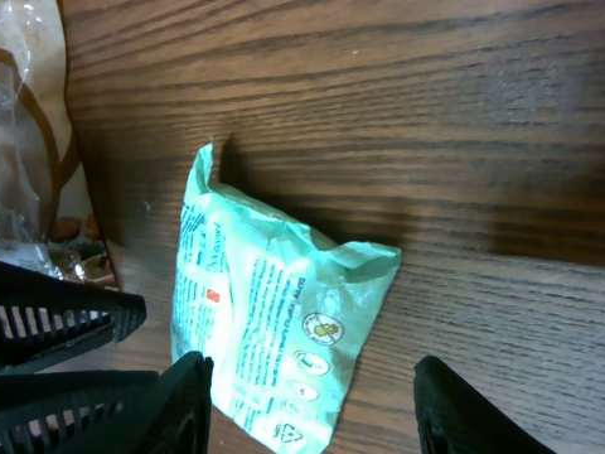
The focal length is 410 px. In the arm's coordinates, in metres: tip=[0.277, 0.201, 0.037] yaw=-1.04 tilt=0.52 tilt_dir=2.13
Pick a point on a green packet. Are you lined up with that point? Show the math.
Green packet: at (280, 289)
Going straight down, the gripper lands at: (375, 306)
Offset right in the image ≈ -0.026 m
Offset up in the image ≈ 0.003 m
Image right, in the arm's axes = (cos(yaw), sin(yaw)) = (cos(-1.04), sin(-1.04)) = (0.506, -0.862)
Image up, in the arm's axes = (-sin(yaw), cos(yaw)) = (0.862, 0.506)
Move = offset right × image right + offset up × image up = -0.026 × (0.506, -0.862) + 0.003 × (0.862, 0.506) = (-0.011, 0.024) m
New position = tip + move = (0.277, 0.201) + (-0.011, 0.024) = (0.266, 0.225) m
Length of the move = √((-0.011)² + 0.024²) = 0.026 m
Lined up (within 0.02 m)? 0.026 ≥ 0.02, so no
